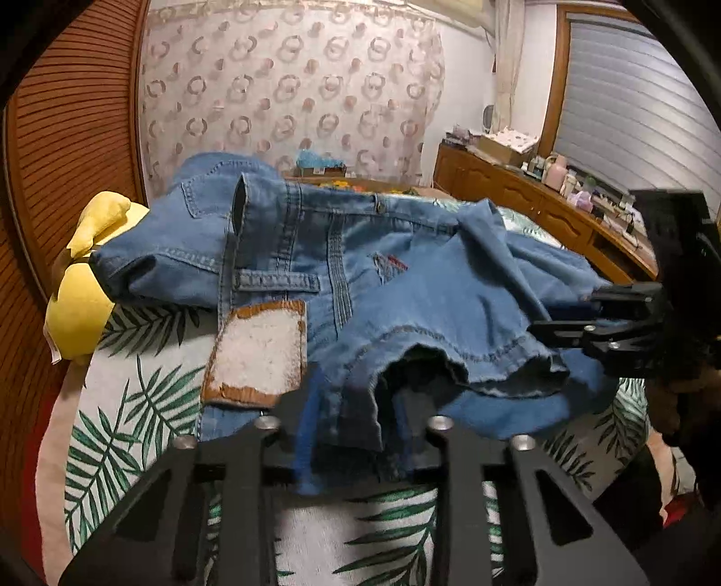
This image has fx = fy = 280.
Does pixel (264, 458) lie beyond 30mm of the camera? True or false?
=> True.
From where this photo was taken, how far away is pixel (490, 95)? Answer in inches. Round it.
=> 65in.
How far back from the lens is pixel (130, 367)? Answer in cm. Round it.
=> 14cm.
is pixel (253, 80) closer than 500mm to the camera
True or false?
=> False.
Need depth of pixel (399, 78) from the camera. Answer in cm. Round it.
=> 148cm.
